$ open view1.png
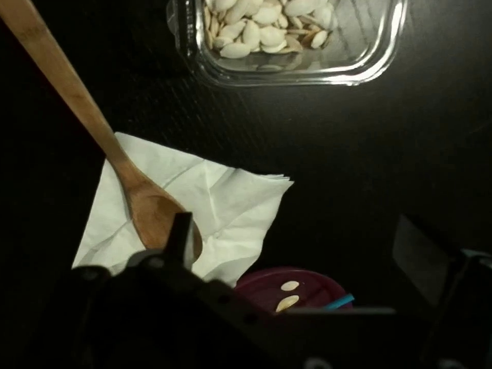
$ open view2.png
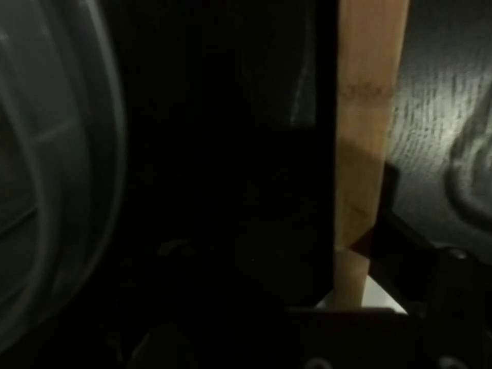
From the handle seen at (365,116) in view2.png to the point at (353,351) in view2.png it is 0.085 m.
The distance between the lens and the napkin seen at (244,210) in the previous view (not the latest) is 0.331 m.
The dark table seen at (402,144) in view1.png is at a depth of 0.366 m.
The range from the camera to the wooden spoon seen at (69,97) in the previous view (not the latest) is 0.256 m.
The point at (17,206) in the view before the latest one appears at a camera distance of 0.280 m.
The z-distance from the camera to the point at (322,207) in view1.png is 0.367 m.
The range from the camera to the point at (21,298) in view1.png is 0.310 m.
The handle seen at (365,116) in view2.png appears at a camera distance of 0.140 m.
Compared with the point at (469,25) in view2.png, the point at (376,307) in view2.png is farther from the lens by 0.043 m.
